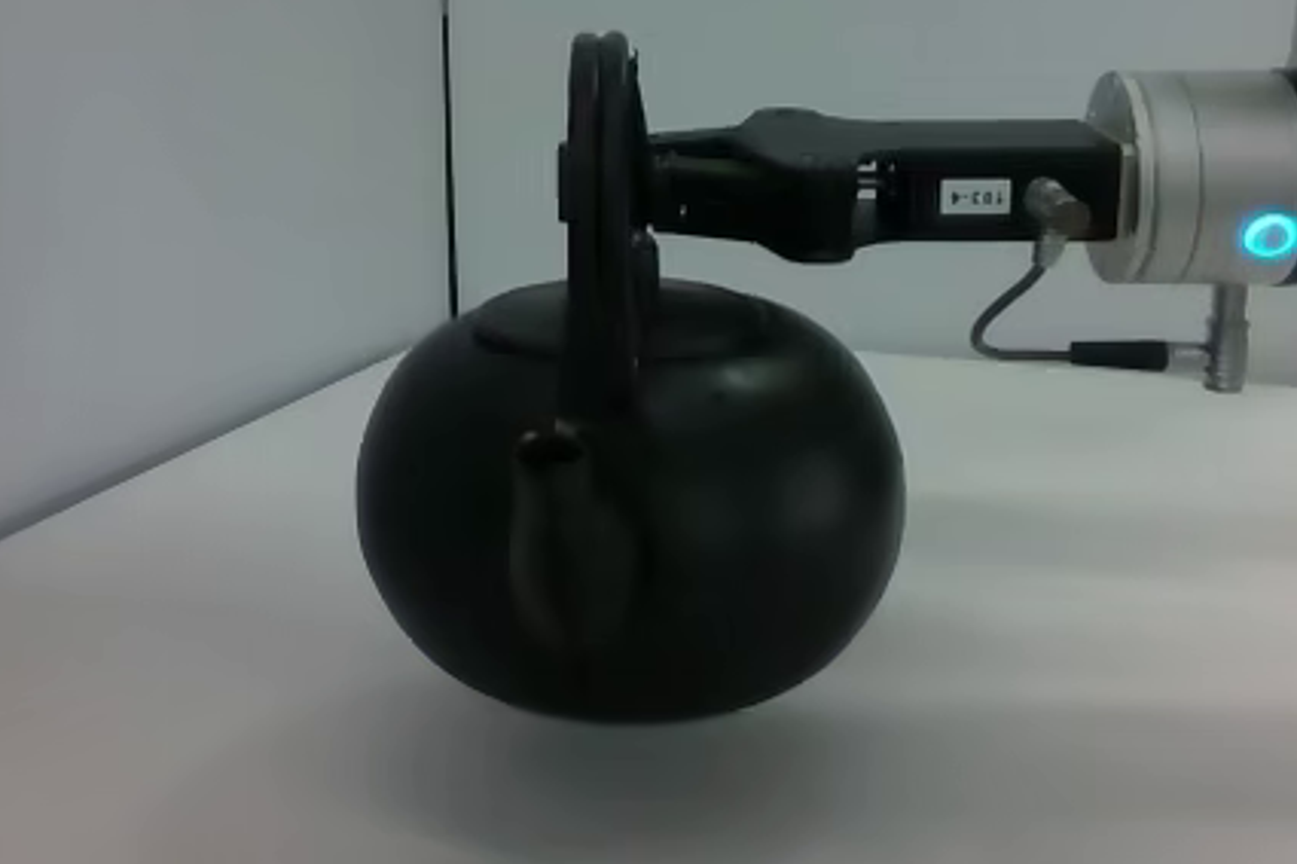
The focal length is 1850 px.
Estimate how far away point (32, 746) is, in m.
0.499
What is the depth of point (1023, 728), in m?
0.486
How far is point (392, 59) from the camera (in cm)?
92.1
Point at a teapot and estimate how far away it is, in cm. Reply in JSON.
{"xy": [627, 486], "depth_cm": 39.5}
